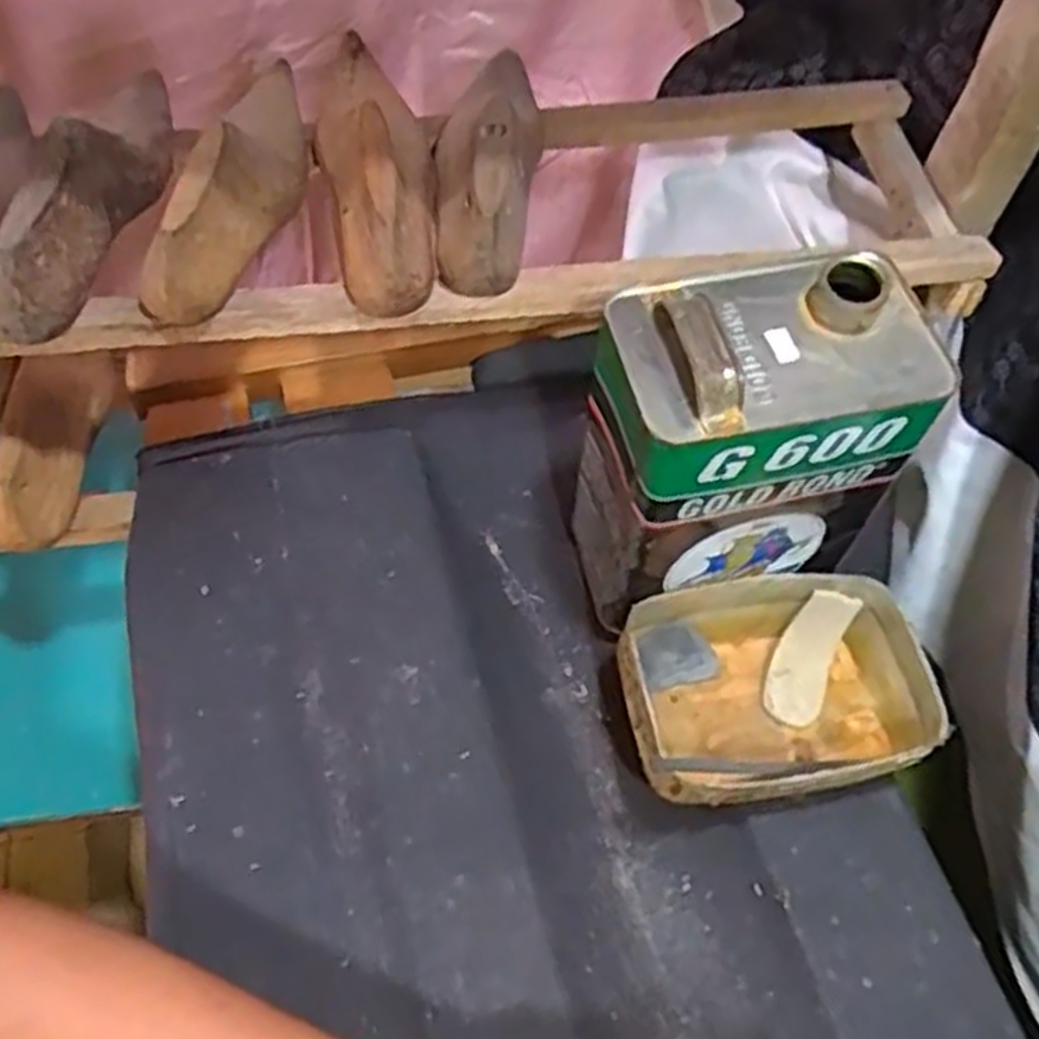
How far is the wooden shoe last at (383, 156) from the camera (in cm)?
63.9
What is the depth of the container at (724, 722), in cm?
60.9
